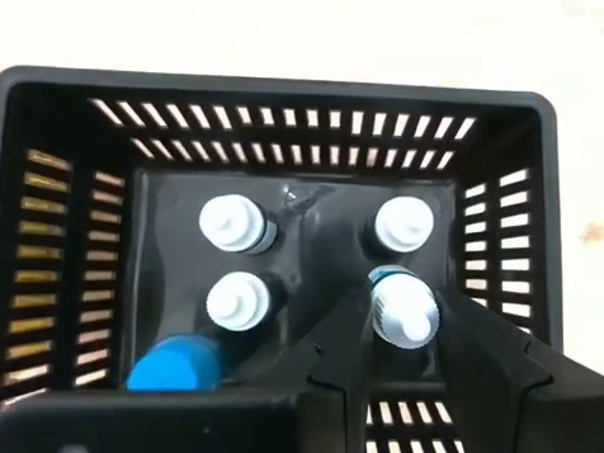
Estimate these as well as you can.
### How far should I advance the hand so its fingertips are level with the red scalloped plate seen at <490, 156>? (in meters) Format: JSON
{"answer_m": null}

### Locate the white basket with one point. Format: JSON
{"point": null}

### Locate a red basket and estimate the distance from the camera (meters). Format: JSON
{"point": null, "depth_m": null}

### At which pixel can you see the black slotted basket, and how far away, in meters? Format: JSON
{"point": [512, 213], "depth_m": 0.137}

